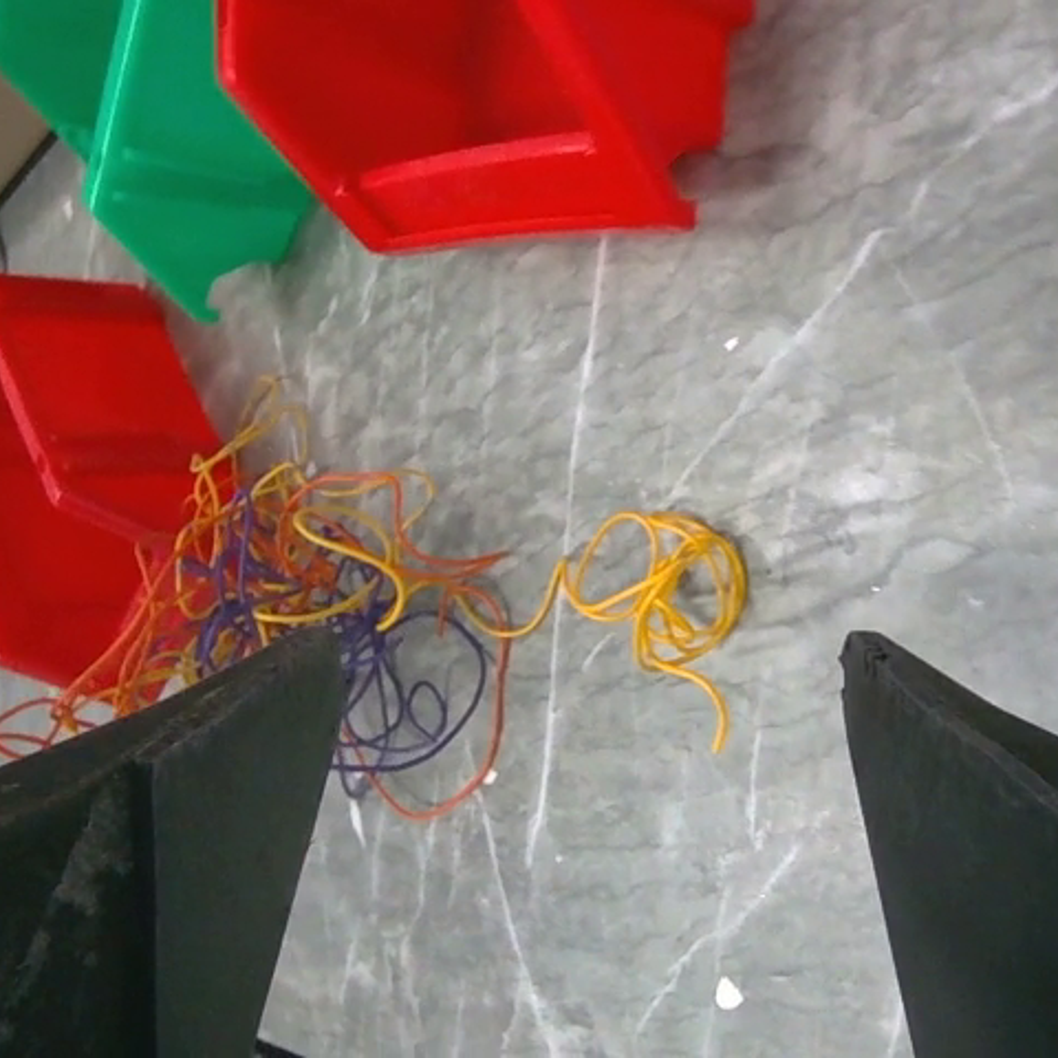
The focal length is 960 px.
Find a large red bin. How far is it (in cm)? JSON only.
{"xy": [479, 120], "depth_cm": 29.8}
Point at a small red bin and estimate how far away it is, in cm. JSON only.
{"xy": [65, 430], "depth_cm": 36.9}
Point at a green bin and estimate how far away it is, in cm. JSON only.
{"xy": [199, 199], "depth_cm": 32.4}
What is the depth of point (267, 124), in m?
0.26
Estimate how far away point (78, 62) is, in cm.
36.9
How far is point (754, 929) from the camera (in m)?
0.26
